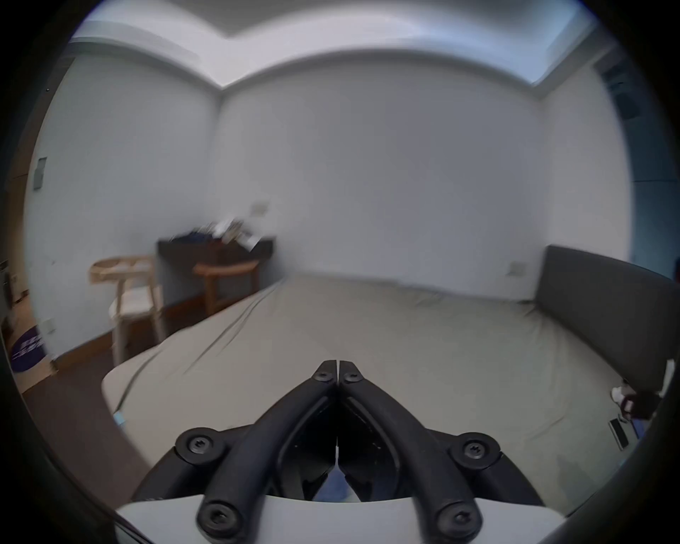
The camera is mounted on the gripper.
Query: depth of the spot at [302, 96]
Answer in inches.
Result: 51.0 inches
Query: Could you estimate how far the spot at [454, 356] is from the camera, in inches?
Result: 24.8 inches
Query: I'd like the distance from the camera to the spot at [322, 120]. Answer in inches.
Result: 51.7 inches
